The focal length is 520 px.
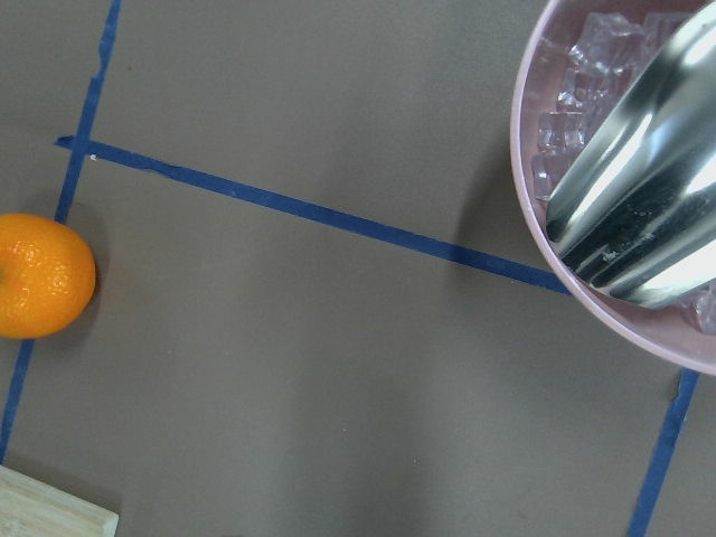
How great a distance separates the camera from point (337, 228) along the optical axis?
1.062 feet

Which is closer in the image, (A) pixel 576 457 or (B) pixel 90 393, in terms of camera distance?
(A) pixel 576 457

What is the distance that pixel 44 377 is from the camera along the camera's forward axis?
1.168 ft

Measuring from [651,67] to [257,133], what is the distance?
0.22m

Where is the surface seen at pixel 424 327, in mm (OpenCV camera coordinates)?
(40, 37, 317)

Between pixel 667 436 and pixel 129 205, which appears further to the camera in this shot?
pixel 129 205

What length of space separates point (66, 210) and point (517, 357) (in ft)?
1.02

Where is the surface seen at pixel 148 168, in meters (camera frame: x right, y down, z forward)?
(-0.139, -0.065, 0.341)

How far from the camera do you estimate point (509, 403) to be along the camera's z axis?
31.1cm

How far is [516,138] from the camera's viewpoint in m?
0.21

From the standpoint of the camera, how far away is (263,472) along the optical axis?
334 mm

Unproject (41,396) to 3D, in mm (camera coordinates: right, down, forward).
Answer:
(-219, 90, 356)

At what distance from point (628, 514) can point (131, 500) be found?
315mm

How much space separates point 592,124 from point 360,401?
0.21 metres

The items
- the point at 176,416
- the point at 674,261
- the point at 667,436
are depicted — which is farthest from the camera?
the point at 176,416

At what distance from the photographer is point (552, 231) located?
0.24 meters

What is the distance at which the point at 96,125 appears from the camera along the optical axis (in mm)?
346

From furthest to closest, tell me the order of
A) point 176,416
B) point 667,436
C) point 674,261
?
point 176,416 > point 667,436 > point 674,261

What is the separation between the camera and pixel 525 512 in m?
0.31

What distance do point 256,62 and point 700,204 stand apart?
0.26 meters

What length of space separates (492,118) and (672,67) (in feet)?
0.35

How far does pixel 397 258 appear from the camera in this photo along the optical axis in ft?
1.04

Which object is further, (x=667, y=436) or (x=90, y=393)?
(x=90, y=393)
